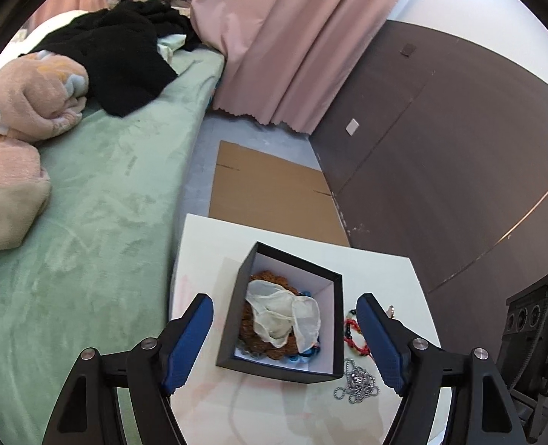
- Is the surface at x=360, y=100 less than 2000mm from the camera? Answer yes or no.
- Yes
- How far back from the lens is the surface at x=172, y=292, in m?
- Approximately 0.219m
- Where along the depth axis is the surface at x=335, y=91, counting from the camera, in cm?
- Approximately 138.6cm
